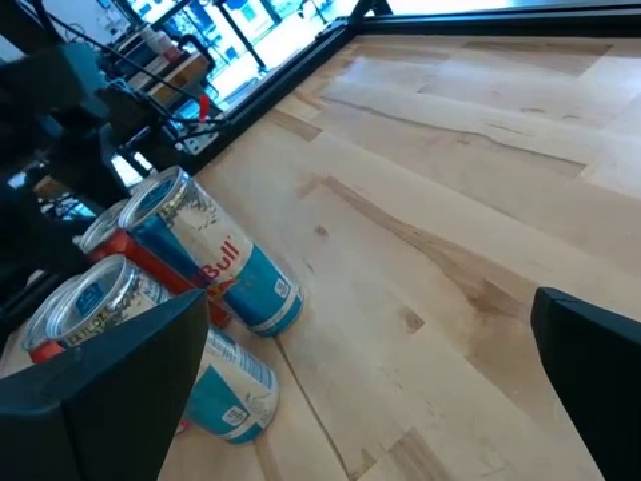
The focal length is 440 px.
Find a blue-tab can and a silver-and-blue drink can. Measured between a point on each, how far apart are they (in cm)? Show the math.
Blue-tab can: pixel (234, 400), depth ~ 25.8 cm
Silver-and-blue drink can: pixel (174, 219), depth ~ 25.6 cm
Gap across the image ~ 11.2 cm
Depth gap = 25.8 - 25.6 = 0.2 cm
Straight-line distance = sqrt(gap across the image**2 + depth gap**2) = sqrt(11.2**2 + 0.2**2) = 11.2 cm
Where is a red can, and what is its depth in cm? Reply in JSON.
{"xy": [106, 241], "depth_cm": 28.1}
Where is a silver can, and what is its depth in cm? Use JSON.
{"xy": [115, 293], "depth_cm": 20.9}
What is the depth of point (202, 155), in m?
0.702
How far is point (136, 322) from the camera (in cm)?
8.6
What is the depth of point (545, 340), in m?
0.101
